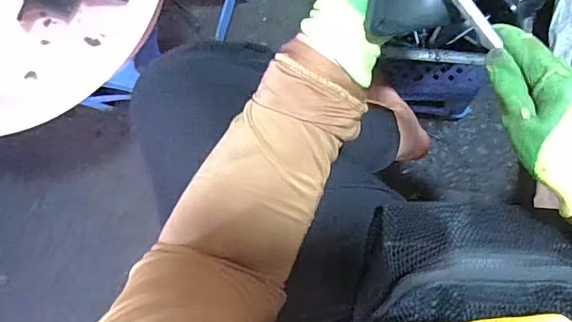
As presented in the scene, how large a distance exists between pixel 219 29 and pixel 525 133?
2.753 ft

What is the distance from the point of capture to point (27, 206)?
121.5 cm

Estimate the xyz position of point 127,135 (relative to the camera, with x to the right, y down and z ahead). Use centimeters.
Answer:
(-34.6, -6.3, 118.6)

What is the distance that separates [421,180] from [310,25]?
0.804 meters

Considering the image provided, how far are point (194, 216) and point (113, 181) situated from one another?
95.3cm

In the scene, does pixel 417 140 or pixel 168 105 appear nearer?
pixel 417 140

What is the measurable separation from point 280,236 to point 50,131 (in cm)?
94.5

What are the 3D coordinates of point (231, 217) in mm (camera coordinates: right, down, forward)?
(-33, 37, 329)

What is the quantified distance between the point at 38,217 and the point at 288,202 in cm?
104.9

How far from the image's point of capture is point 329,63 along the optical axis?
1.079 feet

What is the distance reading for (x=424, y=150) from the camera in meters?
0.720

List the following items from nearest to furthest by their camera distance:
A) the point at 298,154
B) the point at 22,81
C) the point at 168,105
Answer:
the point at 298,154
the point at 22,81
the point at 168,105

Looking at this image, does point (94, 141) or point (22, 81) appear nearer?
point (22, 81)

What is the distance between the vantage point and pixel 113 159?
1.212 m

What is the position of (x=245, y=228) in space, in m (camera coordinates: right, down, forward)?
(-0.024, 0.045, 0.332)

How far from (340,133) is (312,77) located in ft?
0.158

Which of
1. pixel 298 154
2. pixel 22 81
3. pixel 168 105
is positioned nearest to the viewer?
pixel 298 154

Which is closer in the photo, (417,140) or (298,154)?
(298,154)

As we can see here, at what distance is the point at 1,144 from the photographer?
1.188 m

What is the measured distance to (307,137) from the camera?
331mm

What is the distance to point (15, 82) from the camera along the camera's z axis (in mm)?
663

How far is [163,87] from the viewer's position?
1.135m

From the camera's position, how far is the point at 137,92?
1132 mm
